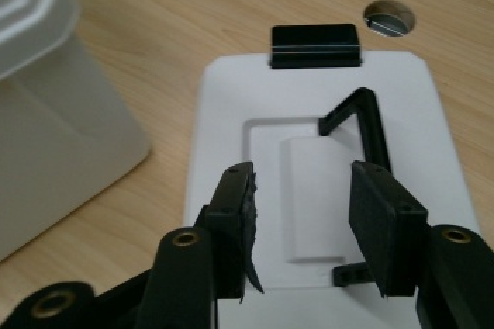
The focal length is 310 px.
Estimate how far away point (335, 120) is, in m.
0.196
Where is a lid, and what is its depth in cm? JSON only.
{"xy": [415, 137], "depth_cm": 20.9}
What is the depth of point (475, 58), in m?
0.263
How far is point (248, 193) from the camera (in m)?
0.087
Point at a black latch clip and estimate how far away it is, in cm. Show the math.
Pixel: (315, 44)
Edges: (272, 46), (359, 46)
Apparent size = 359 - 272 = 87 px
Actual size ≈ 6.3 cm
Depth = focal length * actual size / apparent size = 310 * 6.3 / 87 = 22.4 cm
